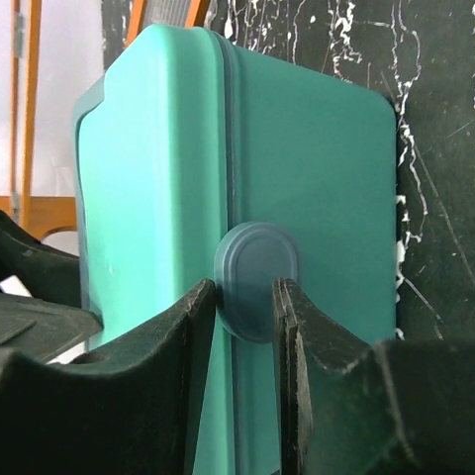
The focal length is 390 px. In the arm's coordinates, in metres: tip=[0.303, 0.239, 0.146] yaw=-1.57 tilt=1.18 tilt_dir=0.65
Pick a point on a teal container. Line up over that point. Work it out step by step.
Teal container: at (207, 136)
Where the gripper would land: (242, 285)
Offset right in the image ≈ -0.011 m
Offset up in the image ≈ 0.057 m
Image right, in the arm's axes = (cos(yaw), sin(yaw)) = (cos(-1.57), sin(-1.57)) = (0.001, -1.000)
Image up, in the arm's axes = (-sin(yaw), cos(yaw)) = (1.000, 0.001)
Move = offset right × image right + offset up × image up = -0.011 × (0.001, -1.000) + 0.057 × (1.000, 0.001) = (0.057, 0.011) m
New position = tip + move = (0.303, 0.239) + (0.057, 0.011) = (0.360, 0.250) m
Distance to move = √(0.057² + 0.011²) = 0.058 m
Already lined up (within 0.02 m)? 0.058 ≥ 0.02, so no
